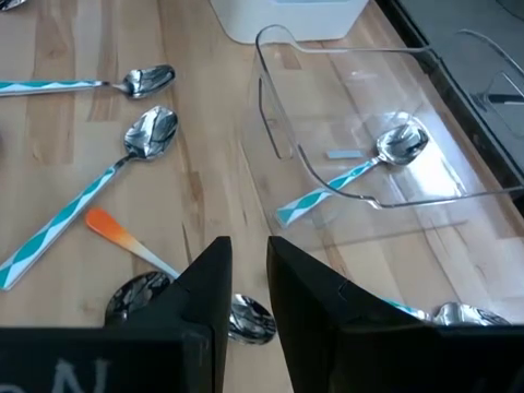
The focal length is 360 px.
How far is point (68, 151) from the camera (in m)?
0.32
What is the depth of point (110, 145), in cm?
32.8
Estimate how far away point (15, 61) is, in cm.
36.3
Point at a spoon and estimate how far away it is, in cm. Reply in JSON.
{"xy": [151, 134], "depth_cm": 31.9}
